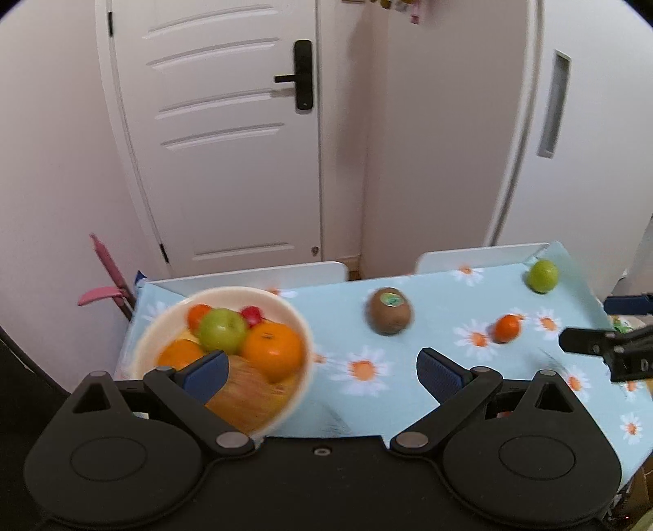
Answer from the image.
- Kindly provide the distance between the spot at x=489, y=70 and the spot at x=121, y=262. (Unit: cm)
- 130.1 centimeters
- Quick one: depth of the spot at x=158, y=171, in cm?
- 106.7 centimeters
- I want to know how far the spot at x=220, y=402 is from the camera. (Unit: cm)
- 21.6 centimeters
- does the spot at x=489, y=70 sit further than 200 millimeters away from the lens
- yes
